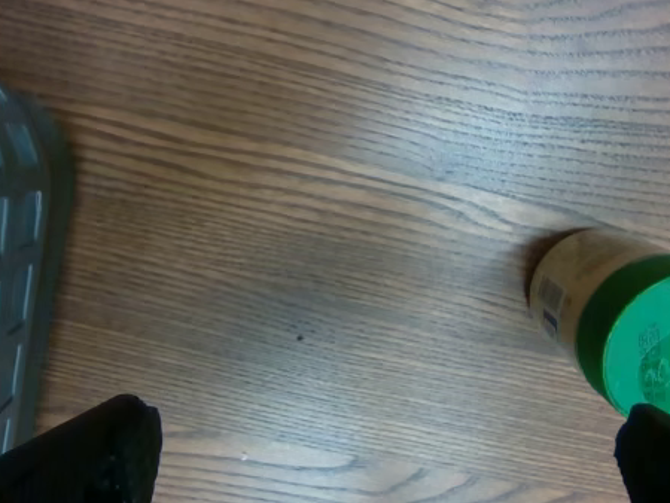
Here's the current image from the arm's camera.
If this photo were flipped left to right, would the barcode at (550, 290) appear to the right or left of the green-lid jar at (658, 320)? right
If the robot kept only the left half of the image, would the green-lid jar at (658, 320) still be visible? no
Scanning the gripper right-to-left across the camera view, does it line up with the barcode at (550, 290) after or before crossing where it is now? before
